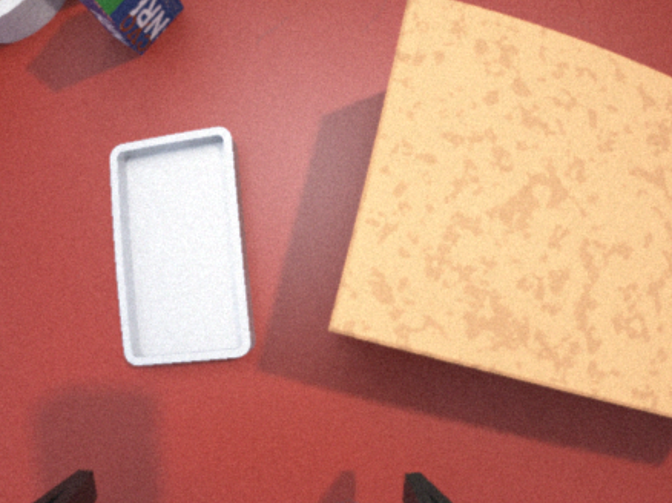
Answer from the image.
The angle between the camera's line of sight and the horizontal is 84 deg.
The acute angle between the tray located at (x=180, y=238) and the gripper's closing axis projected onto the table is 85 deg.
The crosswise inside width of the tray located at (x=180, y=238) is 1.4 inches.
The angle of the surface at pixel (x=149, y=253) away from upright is 90 deg.
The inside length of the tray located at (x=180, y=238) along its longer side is 2.5 inches.
